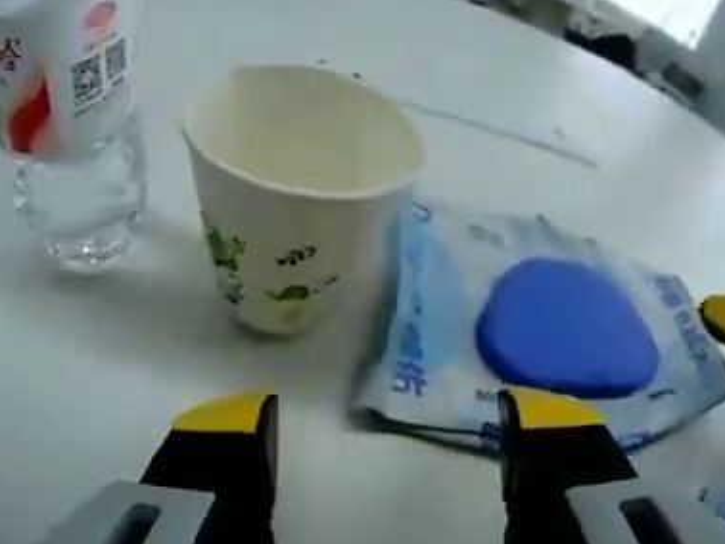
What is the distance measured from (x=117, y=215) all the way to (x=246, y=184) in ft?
0.28

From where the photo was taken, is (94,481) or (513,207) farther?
(513,207)

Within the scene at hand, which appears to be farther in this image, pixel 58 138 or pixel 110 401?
pixel 110 401

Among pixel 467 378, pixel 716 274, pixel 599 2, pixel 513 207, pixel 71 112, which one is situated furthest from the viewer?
pixel 599 2

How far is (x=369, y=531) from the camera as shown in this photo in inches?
4.56

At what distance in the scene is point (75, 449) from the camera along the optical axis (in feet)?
0.34

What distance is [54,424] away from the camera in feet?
0.35

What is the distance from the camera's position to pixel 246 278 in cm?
12.2

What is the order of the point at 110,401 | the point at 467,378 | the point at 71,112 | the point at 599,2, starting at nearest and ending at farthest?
the point at 71,112, the point at 110,401, the point at 467,378, the point at 599,2

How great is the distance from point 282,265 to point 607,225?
0.26m

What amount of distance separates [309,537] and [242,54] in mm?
337

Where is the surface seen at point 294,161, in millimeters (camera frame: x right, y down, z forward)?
(-24, -39, 140)

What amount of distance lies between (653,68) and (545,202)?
2603 millimetres

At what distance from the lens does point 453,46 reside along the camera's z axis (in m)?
0.44

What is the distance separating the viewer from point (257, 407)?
0.10 m

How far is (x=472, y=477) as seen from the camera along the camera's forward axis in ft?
0.44

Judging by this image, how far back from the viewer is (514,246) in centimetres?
19.6

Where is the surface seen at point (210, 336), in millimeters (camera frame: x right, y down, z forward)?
(-58, 25, 147)

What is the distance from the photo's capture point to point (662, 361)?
17.9cm

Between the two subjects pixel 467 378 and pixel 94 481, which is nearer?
pixel 94 481

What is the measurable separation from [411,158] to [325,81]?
0.05 m

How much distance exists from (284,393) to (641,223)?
30.9 cm

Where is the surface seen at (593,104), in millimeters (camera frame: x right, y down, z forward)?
(317, -221, 457)
